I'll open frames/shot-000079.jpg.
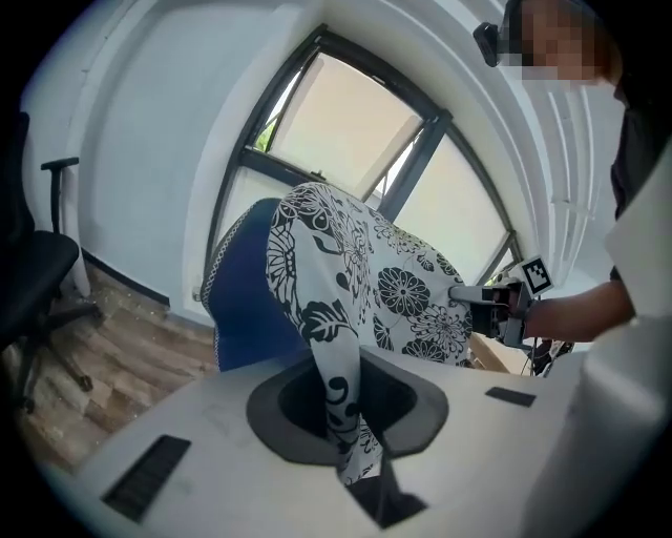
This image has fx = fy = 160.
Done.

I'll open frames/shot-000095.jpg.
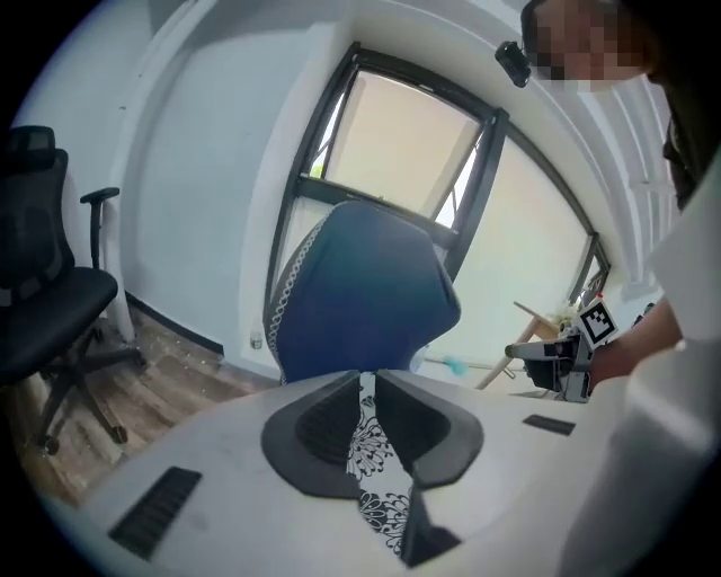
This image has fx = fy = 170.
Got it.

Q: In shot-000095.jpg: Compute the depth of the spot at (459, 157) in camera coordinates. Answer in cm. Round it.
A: About 79 cm
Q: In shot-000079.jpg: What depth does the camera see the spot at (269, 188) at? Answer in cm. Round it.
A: About 75 cm
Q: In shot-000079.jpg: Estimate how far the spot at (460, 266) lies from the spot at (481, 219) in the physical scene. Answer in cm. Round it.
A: About 50 cm
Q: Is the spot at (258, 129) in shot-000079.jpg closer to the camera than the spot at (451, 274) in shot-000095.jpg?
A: Yes
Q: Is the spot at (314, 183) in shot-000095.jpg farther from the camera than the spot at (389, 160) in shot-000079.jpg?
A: No
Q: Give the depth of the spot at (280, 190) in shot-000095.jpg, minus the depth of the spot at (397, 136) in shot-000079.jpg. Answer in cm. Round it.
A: -20 cm
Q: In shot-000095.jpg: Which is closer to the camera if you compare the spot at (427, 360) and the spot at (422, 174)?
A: The spot at (422, 174)
